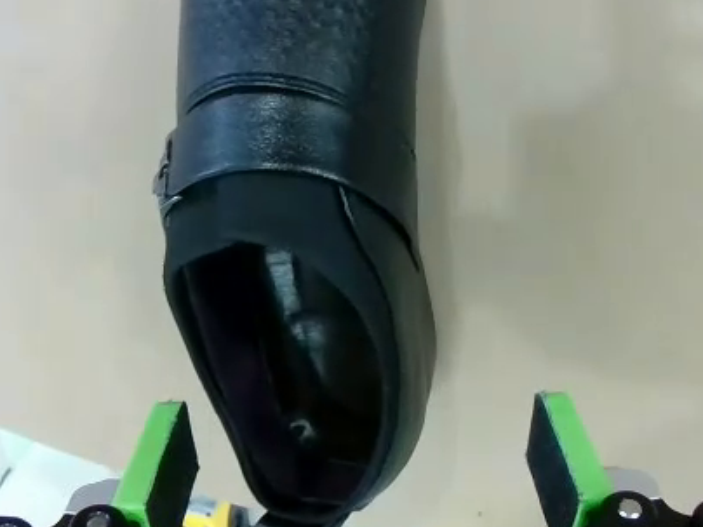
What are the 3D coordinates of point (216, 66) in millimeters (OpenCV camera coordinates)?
(-36, -53, 162)

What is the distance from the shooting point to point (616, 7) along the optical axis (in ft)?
0.618

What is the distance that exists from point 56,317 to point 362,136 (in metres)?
0.243

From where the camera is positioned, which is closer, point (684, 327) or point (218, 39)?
point (218, 39)

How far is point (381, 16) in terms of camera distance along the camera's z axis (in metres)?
0.168

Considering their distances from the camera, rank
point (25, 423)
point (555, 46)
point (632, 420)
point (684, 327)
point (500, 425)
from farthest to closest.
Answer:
point (25, 423) > point (500, 425) > point (632, 420) > point (684, 327) > point (555, 46)

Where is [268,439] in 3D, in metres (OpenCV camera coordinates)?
(-0.026, 0.056, 0.194)

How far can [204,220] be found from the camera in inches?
6.16

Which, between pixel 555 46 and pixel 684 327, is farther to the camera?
pixel 684 327

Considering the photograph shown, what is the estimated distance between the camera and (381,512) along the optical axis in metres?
0.306

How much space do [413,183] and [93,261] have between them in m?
0.189

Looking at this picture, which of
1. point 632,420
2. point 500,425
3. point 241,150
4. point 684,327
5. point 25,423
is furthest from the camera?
point 25,423

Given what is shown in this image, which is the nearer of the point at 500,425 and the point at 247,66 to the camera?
the point at 247,66

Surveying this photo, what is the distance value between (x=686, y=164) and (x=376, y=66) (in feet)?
0.389

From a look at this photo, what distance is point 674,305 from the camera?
0.726ft

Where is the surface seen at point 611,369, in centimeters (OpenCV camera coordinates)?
(10.5, 4.4, 24.0)

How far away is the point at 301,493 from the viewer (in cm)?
18.9

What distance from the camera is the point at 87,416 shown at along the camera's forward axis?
0.351 meters

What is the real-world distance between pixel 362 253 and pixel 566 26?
4.45 inches

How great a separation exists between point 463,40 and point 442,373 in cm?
13.5

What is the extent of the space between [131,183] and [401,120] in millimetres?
149

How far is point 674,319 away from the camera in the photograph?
0.224m

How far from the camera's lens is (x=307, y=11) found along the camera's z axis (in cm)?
15.9
